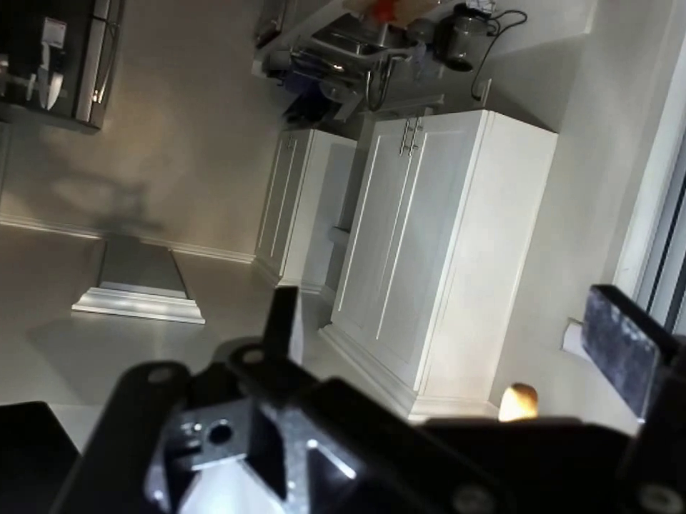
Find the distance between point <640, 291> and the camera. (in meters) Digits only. 1.528
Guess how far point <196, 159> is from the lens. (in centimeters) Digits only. 408.3
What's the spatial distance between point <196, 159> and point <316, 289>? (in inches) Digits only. 61.0
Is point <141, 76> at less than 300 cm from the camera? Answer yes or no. no
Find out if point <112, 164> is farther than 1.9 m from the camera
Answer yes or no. yes
